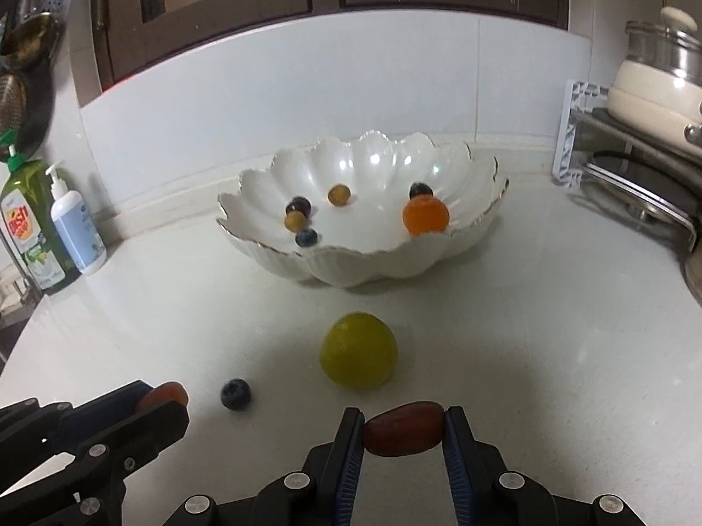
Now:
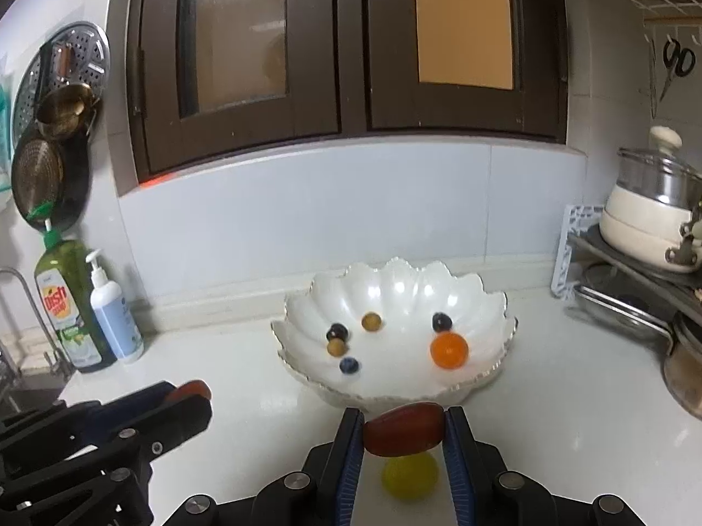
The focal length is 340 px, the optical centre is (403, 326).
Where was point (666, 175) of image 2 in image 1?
[682, 48]
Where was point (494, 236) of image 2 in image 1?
[486, 112]
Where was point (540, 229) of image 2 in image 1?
[539, 110]
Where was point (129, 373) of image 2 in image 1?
[92, 286]
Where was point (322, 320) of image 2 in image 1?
[282, 195]
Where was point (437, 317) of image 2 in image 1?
[415, 186]
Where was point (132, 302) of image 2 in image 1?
[97, 212]
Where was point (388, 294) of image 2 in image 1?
[362, 167]
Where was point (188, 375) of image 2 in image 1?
[142, 273]
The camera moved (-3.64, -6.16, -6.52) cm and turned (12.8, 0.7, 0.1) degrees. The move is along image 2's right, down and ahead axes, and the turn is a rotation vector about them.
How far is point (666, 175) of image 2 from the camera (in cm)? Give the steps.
In image 1: (682, 48)
Lens distortion: too large to triangulate
Depth ≈ 29.9 cm
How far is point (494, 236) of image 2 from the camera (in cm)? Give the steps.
In image 1: (486, 112)
Lens distortion: too large to triangulate
Depth ≈ 53.2 cm
